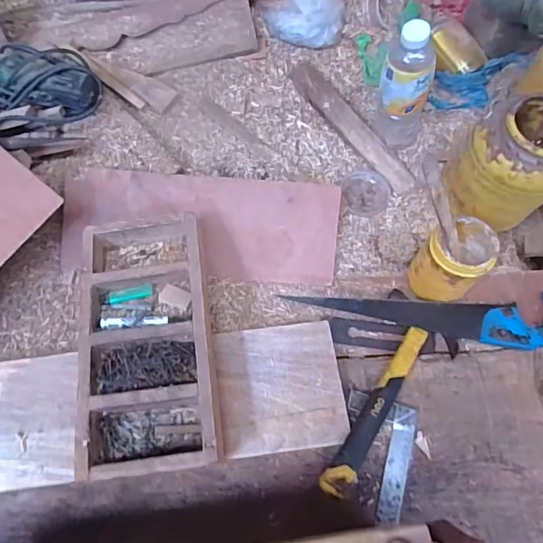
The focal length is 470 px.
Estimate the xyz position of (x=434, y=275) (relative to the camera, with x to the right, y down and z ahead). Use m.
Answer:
(0.244, 0.005, 0.725)

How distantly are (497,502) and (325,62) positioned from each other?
2.588ft

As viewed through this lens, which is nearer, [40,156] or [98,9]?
[40,156]

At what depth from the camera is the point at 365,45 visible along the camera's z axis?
2.894ft

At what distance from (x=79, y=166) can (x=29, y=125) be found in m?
0.118

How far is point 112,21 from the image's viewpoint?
872 mm

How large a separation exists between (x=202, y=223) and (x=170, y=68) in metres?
0.325

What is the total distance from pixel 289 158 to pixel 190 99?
0.712 feet

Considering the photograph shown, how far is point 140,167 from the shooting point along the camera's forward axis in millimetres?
787

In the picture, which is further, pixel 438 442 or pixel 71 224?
pixel 71 224

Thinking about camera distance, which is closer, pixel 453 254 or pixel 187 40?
pixel 453 254

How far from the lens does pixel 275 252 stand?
2.645ft

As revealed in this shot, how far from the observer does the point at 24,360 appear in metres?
0.712

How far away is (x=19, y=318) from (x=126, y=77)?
0.467 m

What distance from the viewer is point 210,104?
85.5 cm

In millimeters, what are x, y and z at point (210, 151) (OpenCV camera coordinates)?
(-112, -217, 830)

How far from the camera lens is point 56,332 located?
0.749 metres

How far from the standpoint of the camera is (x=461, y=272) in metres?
0.681

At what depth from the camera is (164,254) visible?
751 mm

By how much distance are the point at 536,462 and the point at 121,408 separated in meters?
0.582

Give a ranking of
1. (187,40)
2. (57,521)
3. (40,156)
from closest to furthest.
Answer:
(57,521)
(40,156)
(187,40)

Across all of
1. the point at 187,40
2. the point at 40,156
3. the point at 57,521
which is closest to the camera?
the point at 57,521

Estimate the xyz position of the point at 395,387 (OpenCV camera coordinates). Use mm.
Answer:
(179, 169, 700)
